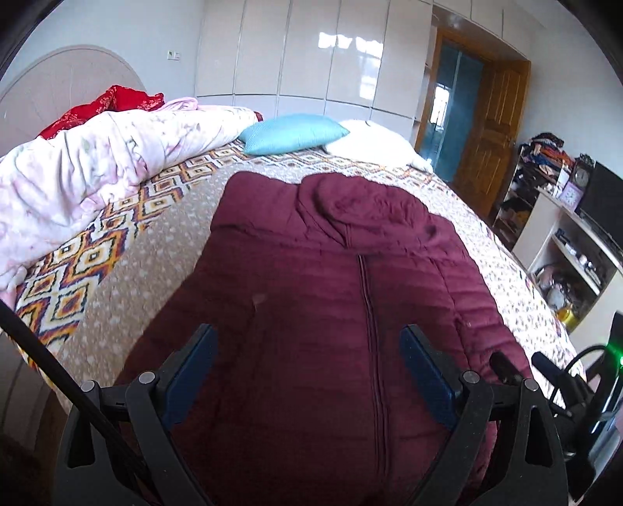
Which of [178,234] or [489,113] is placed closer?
[178,234]

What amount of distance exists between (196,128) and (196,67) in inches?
65.16

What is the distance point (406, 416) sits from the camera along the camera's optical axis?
0.605ft

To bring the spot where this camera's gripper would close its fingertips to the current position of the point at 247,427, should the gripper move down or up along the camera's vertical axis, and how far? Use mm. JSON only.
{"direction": "down", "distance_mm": 111}

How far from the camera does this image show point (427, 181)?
0.90m

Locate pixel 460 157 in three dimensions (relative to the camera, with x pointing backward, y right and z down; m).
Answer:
(-2.745, 2.159, -1.471)

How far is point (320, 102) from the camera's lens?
1.80m

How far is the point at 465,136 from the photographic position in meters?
2.54

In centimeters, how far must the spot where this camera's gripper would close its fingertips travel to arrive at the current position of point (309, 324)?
14.4

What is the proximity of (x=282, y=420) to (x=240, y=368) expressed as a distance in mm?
67

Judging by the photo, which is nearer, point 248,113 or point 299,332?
point 299,332

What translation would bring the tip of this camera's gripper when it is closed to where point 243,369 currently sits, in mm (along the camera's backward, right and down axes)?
(-82, -66, 74)

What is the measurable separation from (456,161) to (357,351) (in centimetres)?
362.0

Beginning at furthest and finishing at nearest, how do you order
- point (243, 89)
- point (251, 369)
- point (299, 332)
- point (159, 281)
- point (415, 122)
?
1. point (415, 122)
2. point (243, 89)
3. point (159, 281)
4. point (299, 332)
5. point (251, 369)

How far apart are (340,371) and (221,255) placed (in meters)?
0.23

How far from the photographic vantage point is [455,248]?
398 mm

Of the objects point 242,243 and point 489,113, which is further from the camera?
point 489,113

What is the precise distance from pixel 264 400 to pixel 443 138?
3582mm

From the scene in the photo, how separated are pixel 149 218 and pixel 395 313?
51.9 cm

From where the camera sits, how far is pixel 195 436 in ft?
0.49

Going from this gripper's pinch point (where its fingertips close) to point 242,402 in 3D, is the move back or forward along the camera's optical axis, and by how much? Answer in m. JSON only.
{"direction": "forward", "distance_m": 0.053}

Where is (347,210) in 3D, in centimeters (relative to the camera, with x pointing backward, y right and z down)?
(-38.7, 6.1, -8.0)

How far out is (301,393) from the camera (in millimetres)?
201

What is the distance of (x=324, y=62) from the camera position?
5.071ft

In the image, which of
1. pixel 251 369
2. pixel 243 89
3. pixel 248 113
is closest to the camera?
pixel 251 369

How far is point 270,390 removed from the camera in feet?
0.65

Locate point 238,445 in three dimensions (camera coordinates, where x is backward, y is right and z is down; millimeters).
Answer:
(-152, -61, 158)
